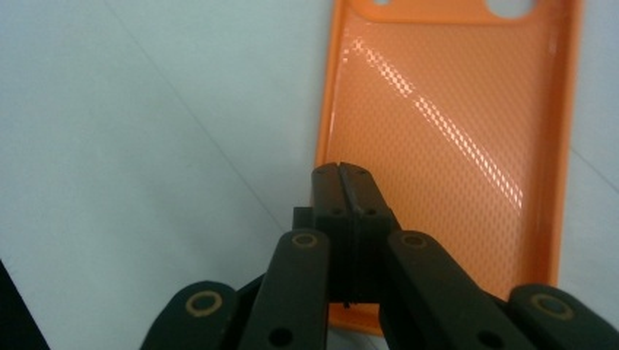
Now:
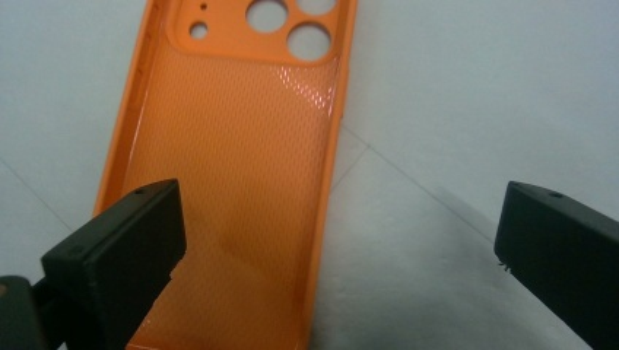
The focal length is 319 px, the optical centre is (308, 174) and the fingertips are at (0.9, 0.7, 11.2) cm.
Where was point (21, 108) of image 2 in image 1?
[204, 57]
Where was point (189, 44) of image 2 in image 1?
[374, 11]
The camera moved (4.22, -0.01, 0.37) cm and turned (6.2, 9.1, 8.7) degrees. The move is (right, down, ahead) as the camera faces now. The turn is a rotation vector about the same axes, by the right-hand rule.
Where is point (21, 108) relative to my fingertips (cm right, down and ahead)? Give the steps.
Match in image 1: (204, 57)
Lens distortion: small
Corrected for the turn = (204, 57) rotated by (-6.2, -9.1, -8.7) degrees = (134, 109)
Shift in x = 134 - 21 = 113 px
Pixels from centre = 134 - 308 = -174 px
Depth = (focal length · move right - pixels from centre · move ahead) / shift = (319 · 4.22 - (-174) · 0.37) / 113 = (1346.18 - (-64.38)) / 113 = 1410.56 / 113 = 12.5 cm
Right of the camera ≈ -11.4 cm
Down from the camera ≈ -2.6 cm
From the fingertips = (right, down, depth) - fingertips = (-11.4, -2.6, 12.5) - (0.9, 0.7, 11.2) = (-12.3, -3.3, 1.3) cm
Would the fingertips close on that exact spot? no
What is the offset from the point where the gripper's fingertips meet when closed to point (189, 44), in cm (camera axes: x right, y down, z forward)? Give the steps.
Match in image 1: (374, 11)
Lens distortion: small
Corrected for the turn = (374, 11) rotated by (-6.2, -9.1, -8.7) degrees = (300, 50)
Shift in x = 300 - 189 = 111 px
Pixels from centre = 300 - 308 = -8 px
Depth = (focal length · move right - pixels from centre · move ahead) / shift = (319 · 4.22 - (-8) · 0.37) / 111 = (1346.18 - (-2.96)) / 111 = 1349.14 / 111 = 12.2 cm
Right of the camera = (x - centre x) · depth / focal length = (189 - 308) · 12.2 / 319 = -4.6 cm
Down from the camera = (y - centre y) · depth / focal length = (44 - 174) · 12.2 / 319 = -5.0 cm
From the fingertips = (right, down, depth) - fingertips = (-4.6, -5.0, 12.2) - (0.9, 0.7, 11.2) = (-5.5, -5.7, 1.0) cm
Would the fingertips close on that exact spot? no
